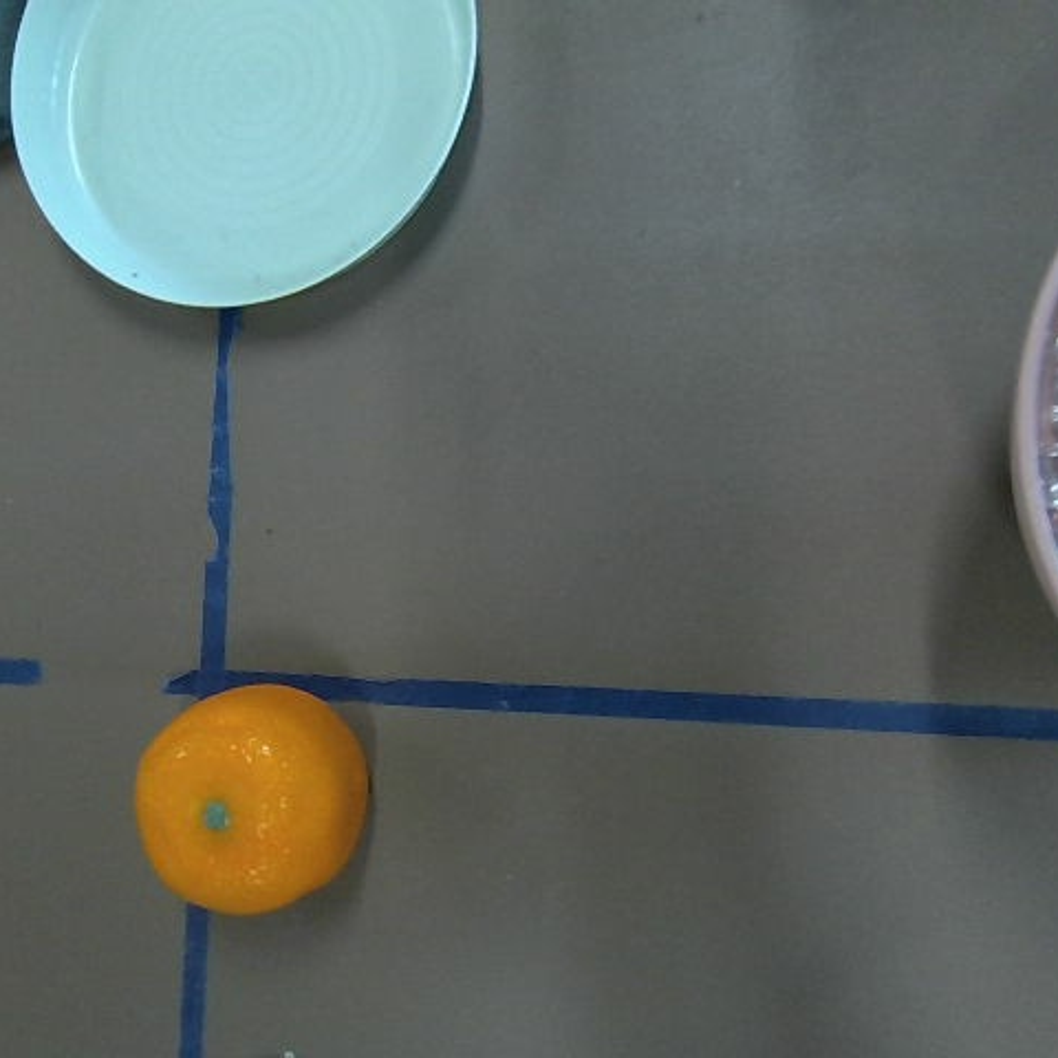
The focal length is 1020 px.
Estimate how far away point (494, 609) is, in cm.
36.3
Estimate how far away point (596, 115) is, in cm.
36.9
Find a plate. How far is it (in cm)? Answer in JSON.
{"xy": [223, 153], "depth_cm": 39.4}
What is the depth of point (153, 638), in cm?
38.8
